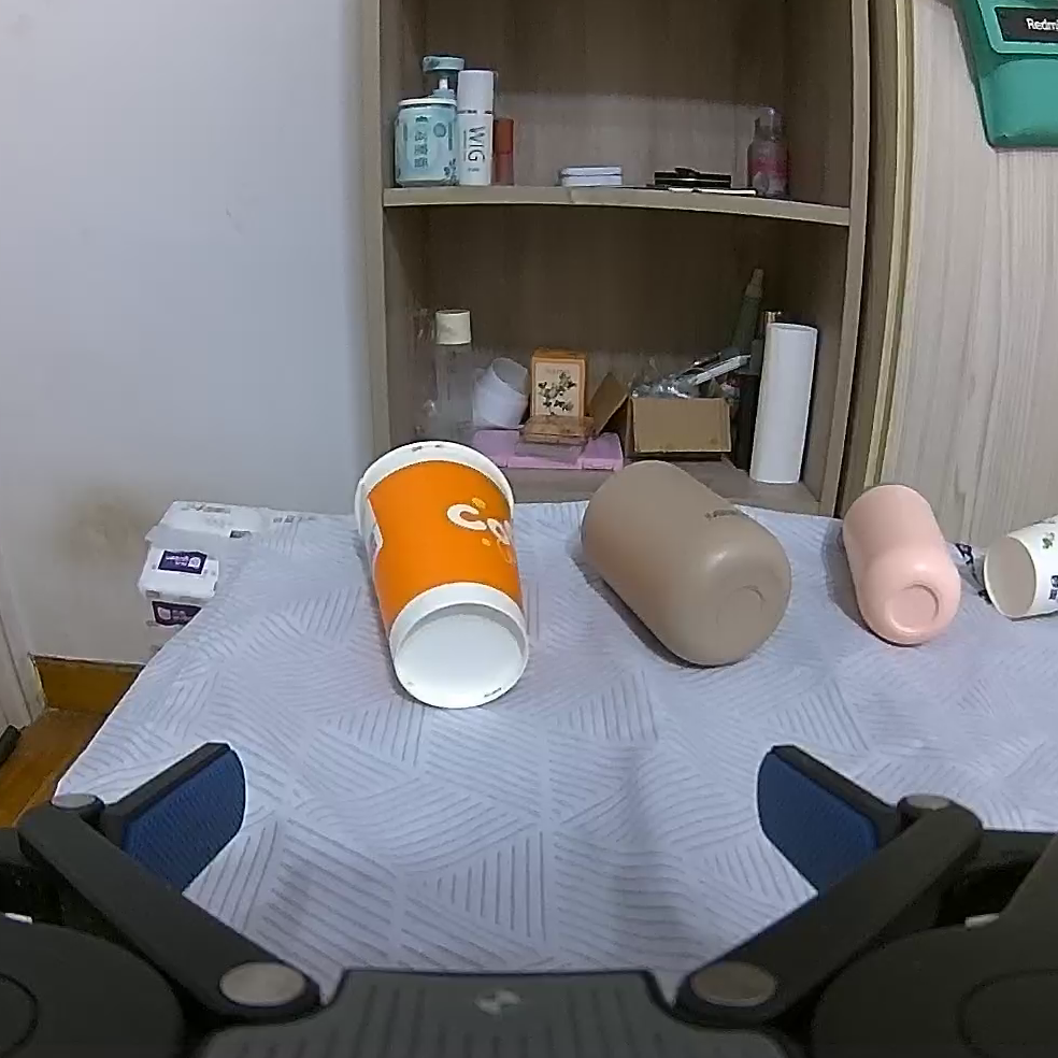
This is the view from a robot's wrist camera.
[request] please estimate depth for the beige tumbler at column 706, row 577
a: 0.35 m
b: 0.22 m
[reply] a: 0.35 m
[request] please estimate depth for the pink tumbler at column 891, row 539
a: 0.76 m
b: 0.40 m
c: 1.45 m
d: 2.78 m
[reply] b: 0.40 m
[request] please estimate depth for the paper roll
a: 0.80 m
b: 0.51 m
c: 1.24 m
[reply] a: 0.80 m
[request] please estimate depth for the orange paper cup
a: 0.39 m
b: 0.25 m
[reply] a: 0.39 m
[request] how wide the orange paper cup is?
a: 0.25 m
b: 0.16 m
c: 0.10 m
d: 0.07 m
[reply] d: 0.07 m
